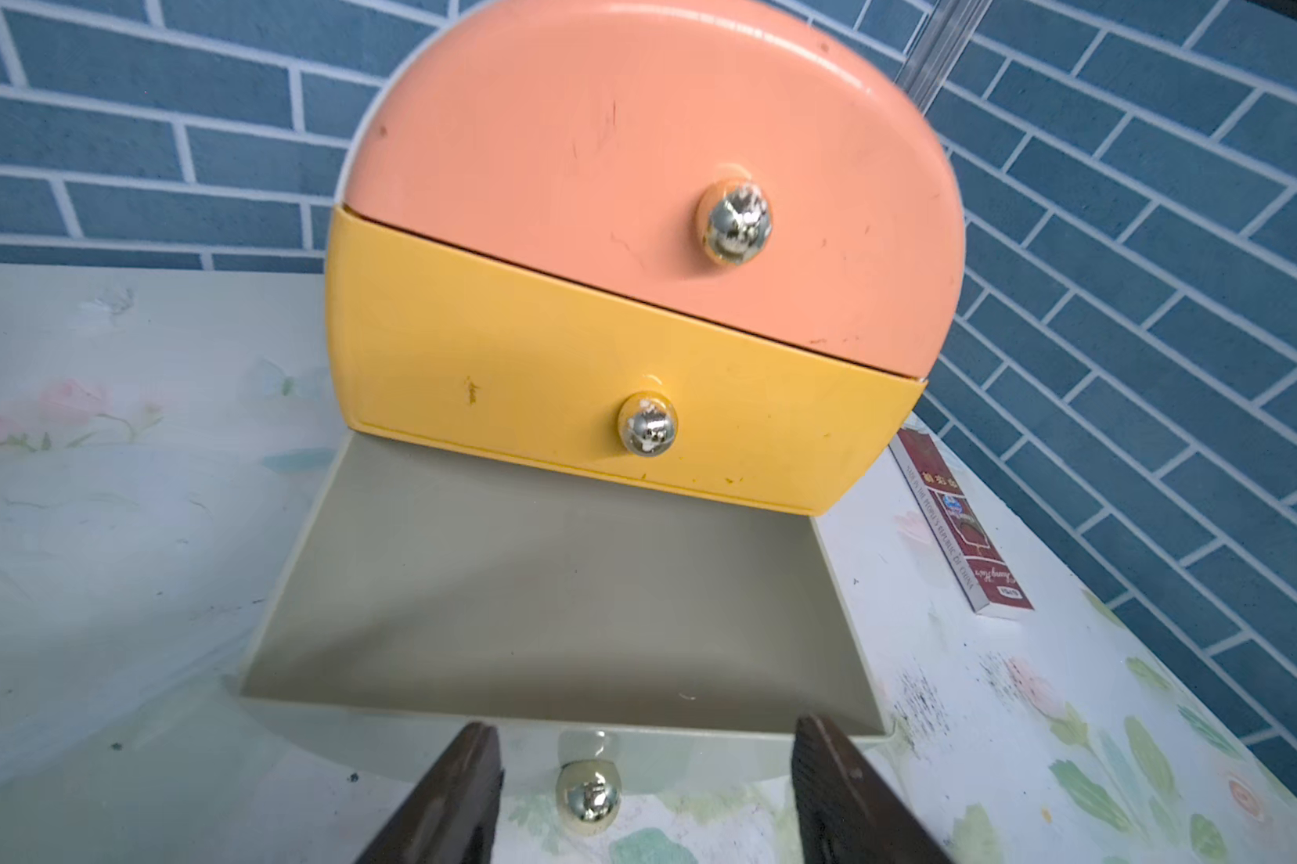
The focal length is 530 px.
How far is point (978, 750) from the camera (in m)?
0.325
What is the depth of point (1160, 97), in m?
0.452
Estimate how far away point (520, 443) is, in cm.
18.7
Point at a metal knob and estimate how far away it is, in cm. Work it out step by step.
Position in the image: (735, 216)
Edges: (699, 235), (769, 207)
Size in the image = √((769 − 699)² + (235 − 207)²) = 75 px
True size ≈ 1.9 cm
Depth = focal length × true size ÷ size in the image = 530 × 1.9 ÷ 75 = 13.4 cm
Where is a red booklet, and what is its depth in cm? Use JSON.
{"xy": [980, 568], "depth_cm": 42.8}
